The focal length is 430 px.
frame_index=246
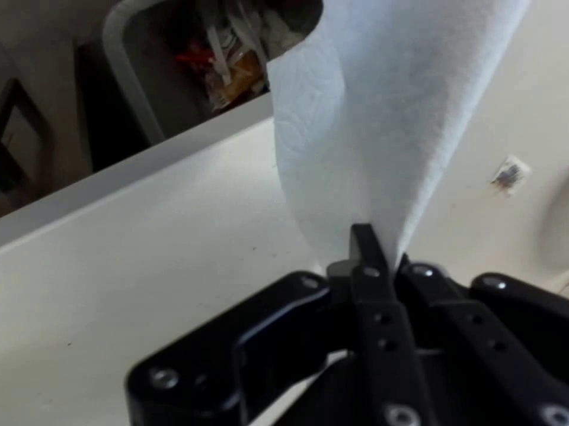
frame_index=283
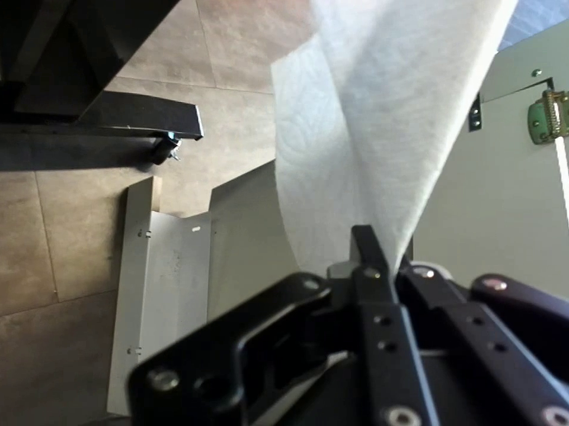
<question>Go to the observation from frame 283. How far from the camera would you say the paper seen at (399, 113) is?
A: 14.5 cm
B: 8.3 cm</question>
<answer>A</answer>
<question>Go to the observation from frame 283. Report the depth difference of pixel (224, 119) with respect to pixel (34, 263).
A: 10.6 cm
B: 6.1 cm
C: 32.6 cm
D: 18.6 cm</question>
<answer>C</answer>
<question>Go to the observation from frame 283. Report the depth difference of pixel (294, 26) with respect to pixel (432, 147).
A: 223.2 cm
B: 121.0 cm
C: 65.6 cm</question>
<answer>B</answer>
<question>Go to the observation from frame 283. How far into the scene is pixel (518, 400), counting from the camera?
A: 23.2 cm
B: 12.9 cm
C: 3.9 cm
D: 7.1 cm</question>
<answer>D</answer>
